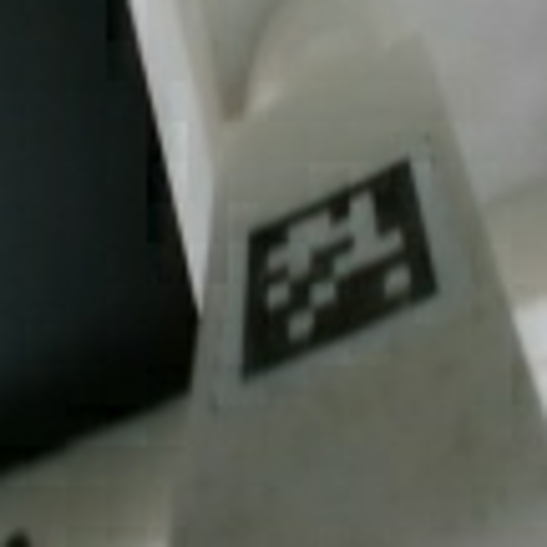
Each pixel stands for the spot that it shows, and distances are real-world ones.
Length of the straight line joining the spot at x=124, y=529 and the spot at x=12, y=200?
About 4.1 centimetres.

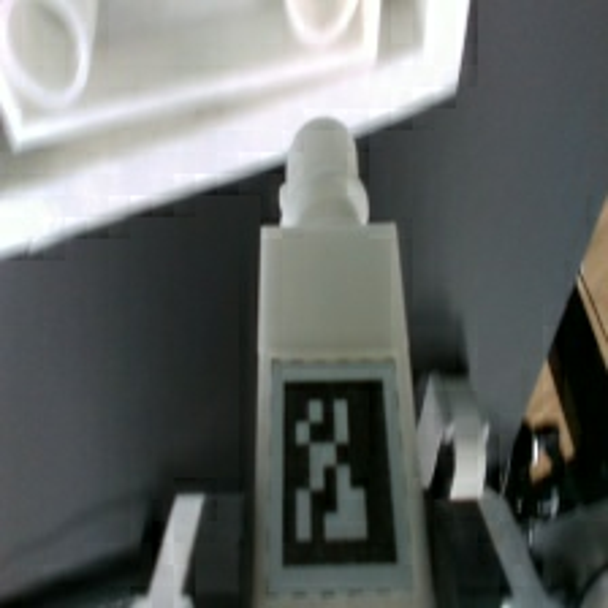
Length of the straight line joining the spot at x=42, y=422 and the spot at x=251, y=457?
About 18.7 centimetres.

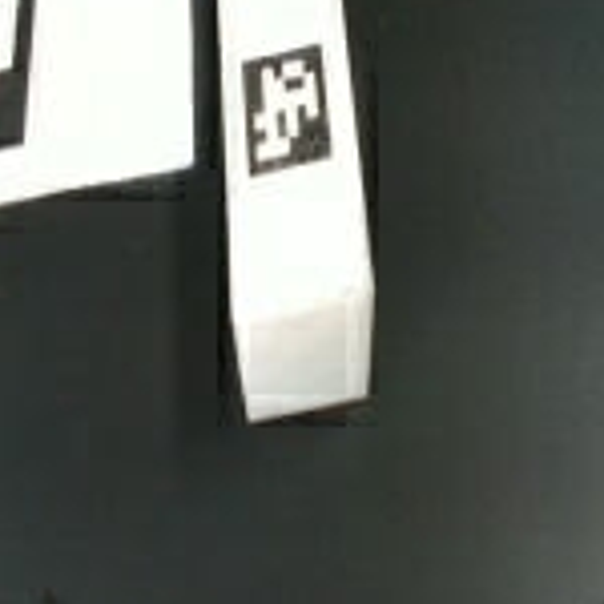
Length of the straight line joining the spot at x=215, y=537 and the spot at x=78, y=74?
About 9.6 centimetres.

